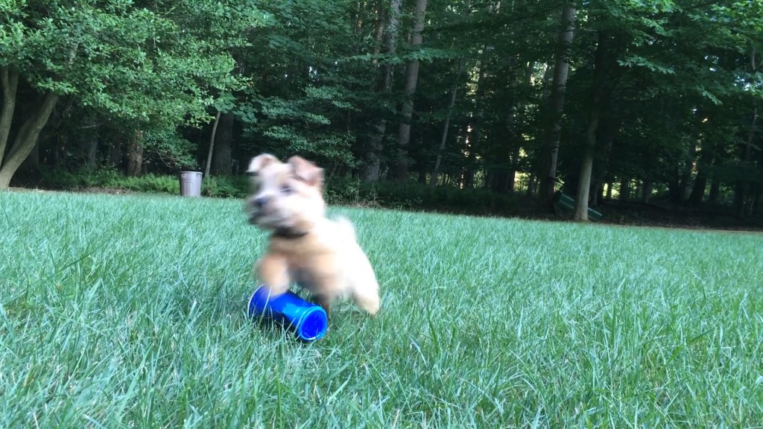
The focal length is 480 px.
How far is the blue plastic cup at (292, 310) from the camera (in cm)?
172.4
